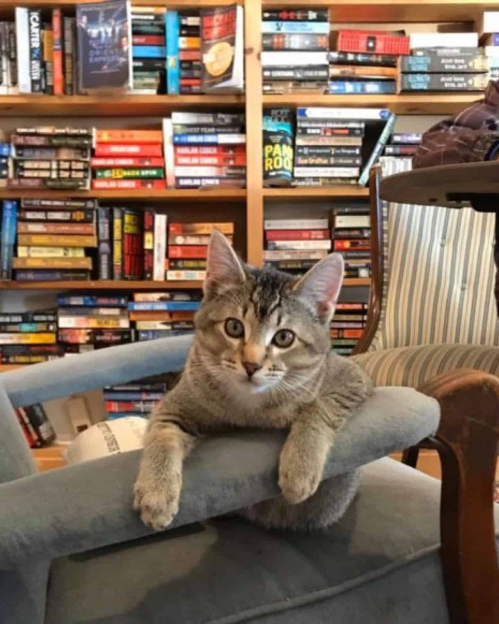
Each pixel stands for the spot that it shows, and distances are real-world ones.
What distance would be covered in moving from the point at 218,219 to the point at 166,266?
30 centimetres

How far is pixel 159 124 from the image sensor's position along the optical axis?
234 cm

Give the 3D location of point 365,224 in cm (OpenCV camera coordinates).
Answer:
(42, -31, 223)

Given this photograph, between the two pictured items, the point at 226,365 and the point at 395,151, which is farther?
the point at 395,151

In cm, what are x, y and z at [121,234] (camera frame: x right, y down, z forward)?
(-46, -28, 224)

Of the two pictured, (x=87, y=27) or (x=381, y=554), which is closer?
(x=381, y=554)

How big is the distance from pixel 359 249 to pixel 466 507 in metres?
1.64

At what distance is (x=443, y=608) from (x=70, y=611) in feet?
1.36

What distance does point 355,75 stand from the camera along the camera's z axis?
2166 millimetres

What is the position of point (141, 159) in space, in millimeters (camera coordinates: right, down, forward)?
(-381, -538, 2205)

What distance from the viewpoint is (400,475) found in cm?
92

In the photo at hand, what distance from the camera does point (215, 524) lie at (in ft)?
2.62

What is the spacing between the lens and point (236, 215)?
2.39 m

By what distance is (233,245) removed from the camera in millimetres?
2344

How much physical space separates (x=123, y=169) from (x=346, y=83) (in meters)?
0.84

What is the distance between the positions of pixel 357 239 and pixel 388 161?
48 cm

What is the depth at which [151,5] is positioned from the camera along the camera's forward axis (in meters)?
2.14

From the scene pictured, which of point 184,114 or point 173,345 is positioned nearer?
point 173,345

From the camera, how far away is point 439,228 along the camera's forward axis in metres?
1.68

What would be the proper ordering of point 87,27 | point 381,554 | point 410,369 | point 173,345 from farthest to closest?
point 87,27, point 410,369, point 173,345, point 381,554

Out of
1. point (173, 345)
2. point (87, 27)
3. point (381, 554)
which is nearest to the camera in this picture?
point (381, 554)

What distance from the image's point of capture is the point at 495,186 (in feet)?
3.23

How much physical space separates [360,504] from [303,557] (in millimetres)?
136
